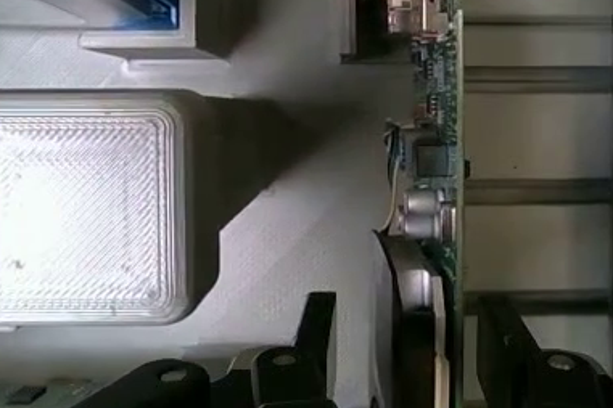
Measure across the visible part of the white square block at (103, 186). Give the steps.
Physical span ≈ 2.8 cm
Edge pixels: (102, 91), (105, 324)
Span in the image = √((105 - 102)² + (324 - 91)²) = 233 px
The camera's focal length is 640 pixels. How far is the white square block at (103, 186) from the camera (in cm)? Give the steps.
Depth = focal length · physical span / span in the image = 640 · 2.8 / 233 = 7.7 cm
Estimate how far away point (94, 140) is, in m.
0.075
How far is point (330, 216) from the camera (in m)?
0.219
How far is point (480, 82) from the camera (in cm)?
22.1
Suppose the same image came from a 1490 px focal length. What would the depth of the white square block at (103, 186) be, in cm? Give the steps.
Depth = focal length · physical span / span in the image = 1490 · 2.8 / 233 = 17.9 cm
